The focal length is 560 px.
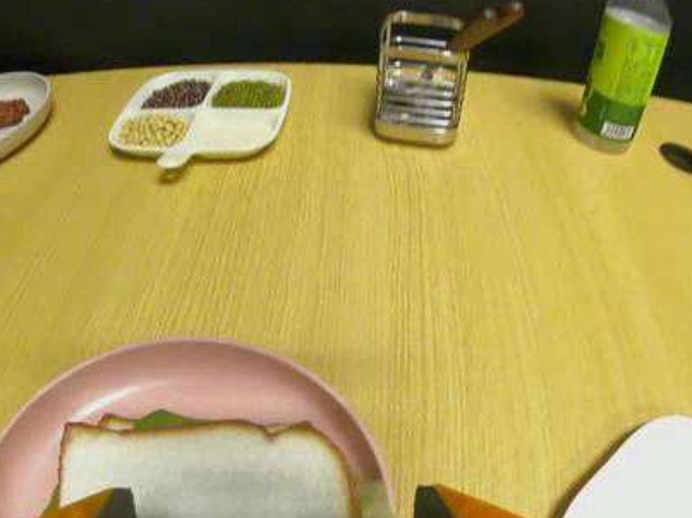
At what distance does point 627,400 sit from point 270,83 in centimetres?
45.8

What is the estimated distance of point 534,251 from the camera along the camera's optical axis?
394 millimetres

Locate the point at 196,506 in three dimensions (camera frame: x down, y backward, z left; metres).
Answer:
(0.122, -0.214, 0.062)

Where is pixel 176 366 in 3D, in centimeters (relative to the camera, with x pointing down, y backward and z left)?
(6.5, -28.4, 9.0)

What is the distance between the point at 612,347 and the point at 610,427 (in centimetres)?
6.7

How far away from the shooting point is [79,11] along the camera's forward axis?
22.55 inches

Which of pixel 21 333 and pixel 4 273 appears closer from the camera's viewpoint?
pixel 21 333

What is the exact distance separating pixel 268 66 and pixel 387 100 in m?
0.217

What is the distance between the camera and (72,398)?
0.264 meters

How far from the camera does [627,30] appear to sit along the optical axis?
41.2cm

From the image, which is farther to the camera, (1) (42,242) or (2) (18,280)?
(1) (42,242)

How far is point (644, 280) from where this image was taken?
0.378 m

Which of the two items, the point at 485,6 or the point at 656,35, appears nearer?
the point at 656,35

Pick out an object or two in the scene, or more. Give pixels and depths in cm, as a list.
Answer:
- white tray [677,499]: 24.2 cm
- green-labelled bottle [625,62]: 43.3 cm
- wooden-handled utensil [490,26]: 36.4 cm
- pink plate [177,374]: 28.5 cm

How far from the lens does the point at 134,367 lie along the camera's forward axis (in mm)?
280

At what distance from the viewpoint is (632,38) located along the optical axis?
414mm

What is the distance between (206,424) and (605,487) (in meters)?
0.208

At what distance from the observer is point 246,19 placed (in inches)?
23.91
